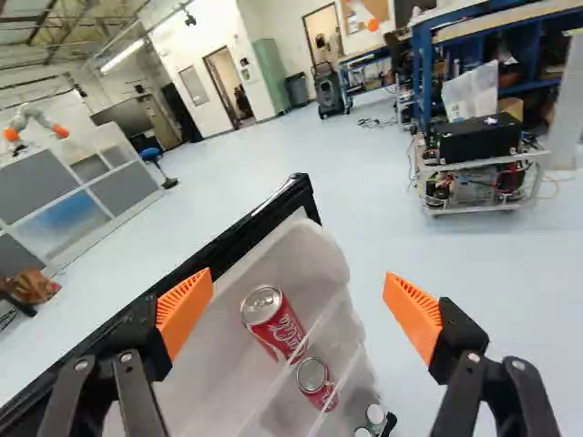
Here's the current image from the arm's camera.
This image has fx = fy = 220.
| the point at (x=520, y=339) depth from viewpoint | 0.7 m |
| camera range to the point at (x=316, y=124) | 4.5 m |
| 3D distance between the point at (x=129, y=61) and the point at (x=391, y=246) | 10.5 m |
